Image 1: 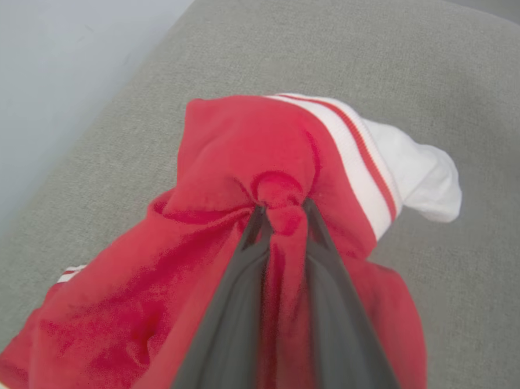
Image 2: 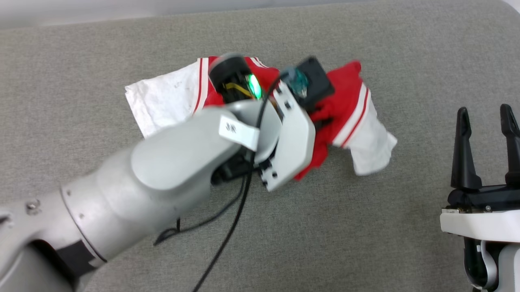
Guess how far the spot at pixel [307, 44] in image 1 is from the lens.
Measured from the camera, the spot at pixel [307, 44] in image 1 is 341 millimeters away.
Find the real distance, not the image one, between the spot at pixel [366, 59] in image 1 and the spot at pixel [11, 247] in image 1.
The direct distance between the spot at pixel [366, 59] in image 1 and the spot at pixel [11, 247] in image 1 works out to 402 millimeters.
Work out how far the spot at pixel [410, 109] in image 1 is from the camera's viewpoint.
Looking through the camera, the spot at pixel [410, 109] in image 1 is about 284 millimeters away.
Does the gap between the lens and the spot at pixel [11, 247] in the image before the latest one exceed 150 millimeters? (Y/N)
Y
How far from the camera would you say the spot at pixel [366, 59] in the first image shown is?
From where the picture was taken, the spot at pixel [366, 59] in the first image shown is about 323 millimeters away.
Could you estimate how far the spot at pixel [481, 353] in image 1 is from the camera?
Seen from the camera, the spot at pixel [481, 353] in image 1 lies at a depth of 188 millimeters.
